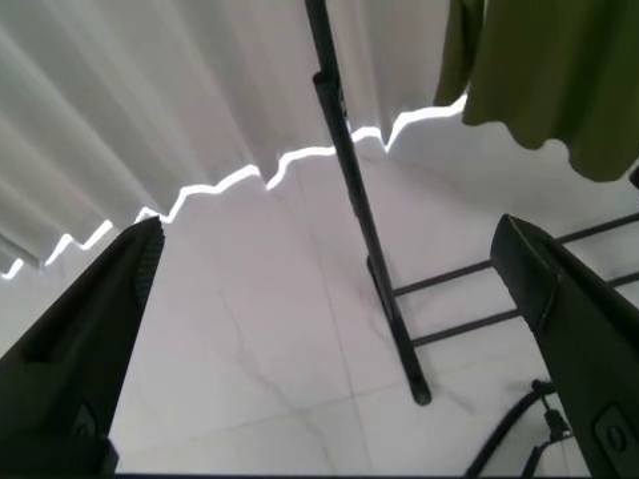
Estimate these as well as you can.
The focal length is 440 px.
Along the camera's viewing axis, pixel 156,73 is 1145 mm out.
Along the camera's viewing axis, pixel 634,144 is 645 mm out.
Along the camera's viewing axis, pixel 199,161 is 1425 mm out.
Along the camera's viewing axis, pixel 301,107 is 1355 mm out.
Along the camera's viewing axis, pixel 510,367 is 986 mm out.
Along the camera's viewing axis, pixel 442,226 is 1223 mm out.
